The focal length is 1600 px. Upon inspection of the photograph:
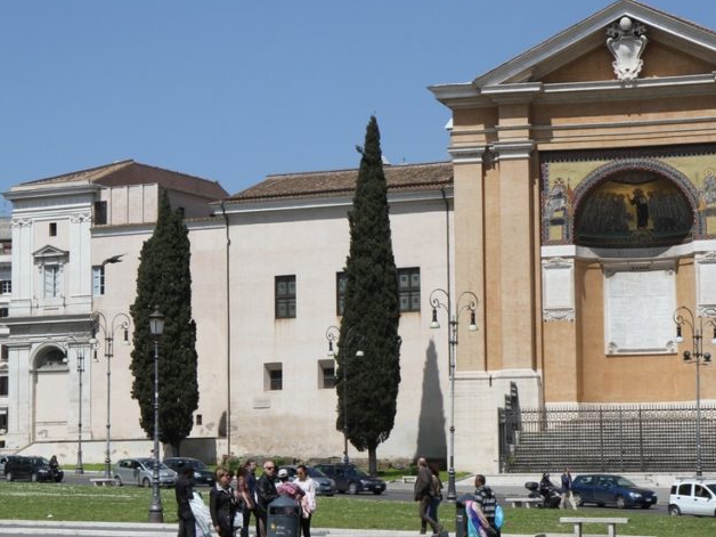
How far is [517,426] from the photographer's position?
61064mm

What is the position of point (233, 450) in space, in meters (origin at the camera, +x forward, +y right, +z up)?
(73.44, -5.73, -8.38)

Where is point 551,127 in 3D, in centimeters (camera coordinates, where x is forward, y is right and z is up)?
(6336, 763, 558)

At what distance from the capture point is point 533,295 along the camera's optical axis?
6266 cm

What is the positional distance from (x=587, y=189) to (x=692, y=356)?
7679 millimetres

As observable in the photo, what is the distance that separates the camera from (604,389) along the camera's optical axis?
64194mm

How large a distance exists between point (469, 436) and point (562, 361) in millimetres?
4759

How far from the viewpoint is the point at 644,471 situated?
189 feet

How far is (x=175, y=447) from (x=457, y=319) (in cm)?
1514

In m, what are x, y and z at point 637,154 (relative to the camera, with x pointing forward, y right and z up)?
(62.84, 10.96, 4.46)

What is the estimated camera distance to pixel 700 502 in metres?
45.9

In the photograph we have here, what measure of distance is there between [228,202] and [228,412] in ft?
31.8

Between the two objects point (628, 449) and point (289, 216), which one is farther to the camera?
point (289, 216)

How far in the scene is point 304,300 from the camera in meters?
72.4

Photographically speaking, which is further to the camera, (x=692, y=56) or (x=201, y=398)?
(x=201, y=398)

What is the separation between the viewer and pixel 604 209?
64.2 m

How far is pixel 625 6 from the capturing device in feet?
203

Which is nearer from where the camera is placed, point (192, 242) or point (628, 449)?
point (628, 449)

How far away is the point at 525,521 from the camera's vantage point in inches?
1472

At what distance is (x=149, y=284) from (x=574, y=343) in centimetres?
1914

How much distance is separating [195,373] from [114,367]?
32.3ft
